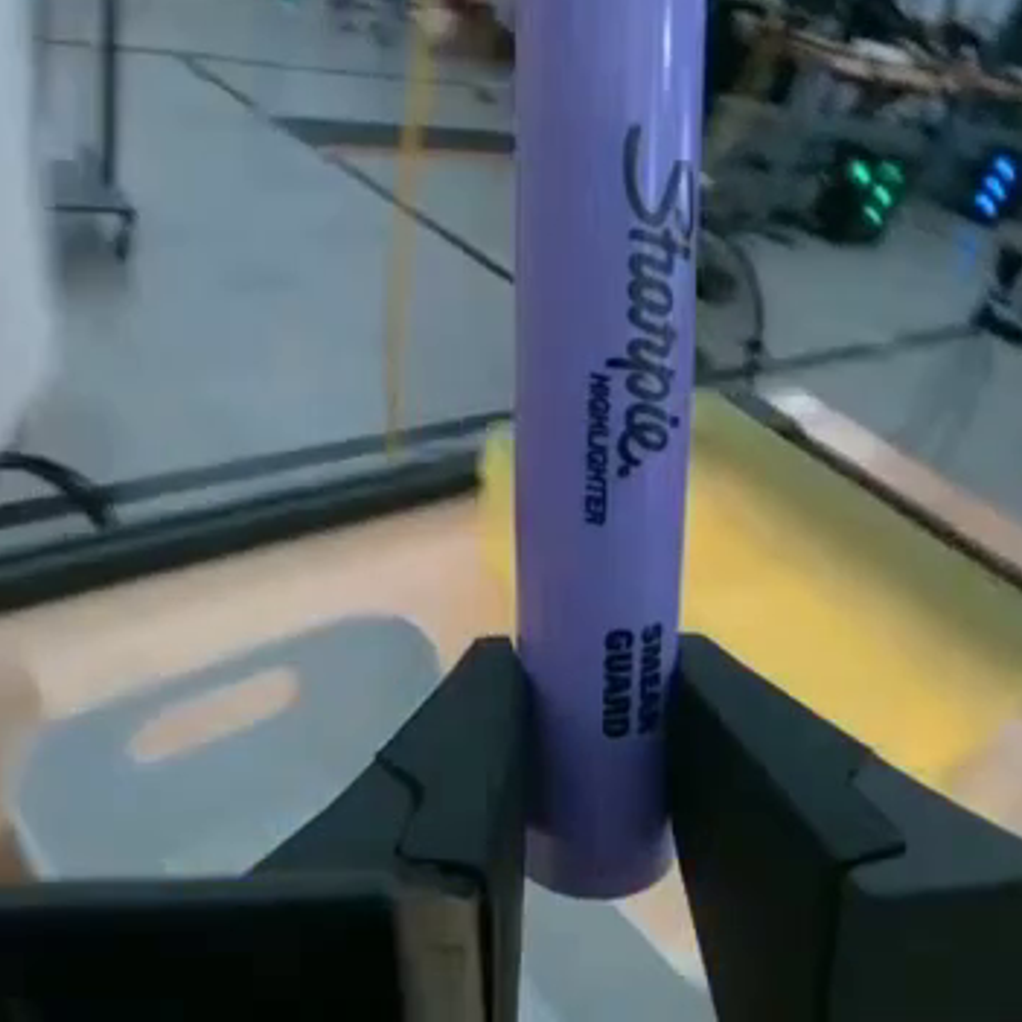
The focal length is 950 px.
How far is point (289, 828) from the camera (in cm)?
33.5
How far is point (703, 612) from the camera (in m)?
0.504
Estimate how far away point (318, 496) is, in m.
0.484
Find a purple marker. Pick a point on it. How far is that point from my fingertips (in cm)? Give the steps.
Where the fingertips would meet: at (581, 671), depth ≈ 11.0 cm
Purple marker: at (598, 353), depth ≈ 8.3 cm
Forward = object depth - fingertip depth = 8.3 - 11.0 = -2.7 cm
Right of the fingertips ≈ -0.1 cm
Down from the fingertips ≈ -3.2 cm
Distance = √(forward² + right² + down²) = √((-2.7)² + (-0.1)² + (-3.2)²) = 4.2 cm
